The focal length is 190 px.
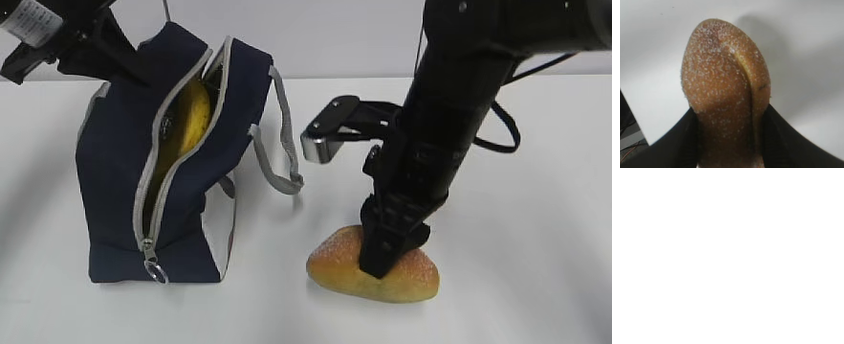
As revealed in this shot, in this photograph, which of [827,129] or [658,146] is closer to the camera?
[658,146]

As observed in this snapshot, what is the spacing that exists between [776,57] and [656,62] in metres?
0.14

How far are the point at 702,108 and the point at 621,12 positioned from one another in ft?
0.62

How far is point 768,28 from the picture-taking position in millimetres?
192

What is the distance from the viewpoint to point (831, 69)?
19.1 cm

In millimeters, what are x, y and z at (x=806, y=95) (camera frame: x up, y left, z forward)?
(-11, -78, 202)

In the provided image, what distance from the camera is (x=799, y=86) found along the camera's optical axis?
20.1 centimetres

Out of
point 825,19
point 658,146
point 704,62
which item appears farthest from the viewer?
point 825,19

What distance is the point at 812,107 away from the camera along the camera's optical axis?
0.671ft

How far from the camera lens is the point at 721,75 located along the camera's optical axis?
99 mm

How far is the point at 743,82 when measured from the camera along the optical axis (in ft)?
0.33

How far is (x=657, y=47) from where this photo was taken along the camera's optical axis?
221 mm

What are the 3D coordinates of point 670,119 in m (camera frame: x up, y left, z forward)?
(-0.045, 0.077, 0.244)

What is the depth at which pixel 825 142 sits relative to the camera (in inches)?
8.34

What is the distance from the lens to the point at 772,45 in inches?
7.70

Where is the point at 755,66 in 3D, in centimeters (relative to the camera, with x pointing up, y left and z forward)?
(1.0, -1.3, 10.5)

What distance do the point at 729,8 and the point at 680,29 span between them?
0.06 m

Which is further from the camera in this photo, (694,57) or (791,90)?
(791,90)

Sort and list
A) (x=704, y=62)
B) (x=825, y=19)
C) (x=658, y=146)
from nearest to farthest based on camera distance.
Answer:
(x=658, y=146)
(x=704, y=62)
(x=825, y=19)

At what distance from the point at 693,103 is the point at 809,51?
0.453 ft

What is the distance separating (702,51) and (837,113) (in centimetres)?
16.5

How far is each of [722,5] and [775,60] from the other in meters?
0.08
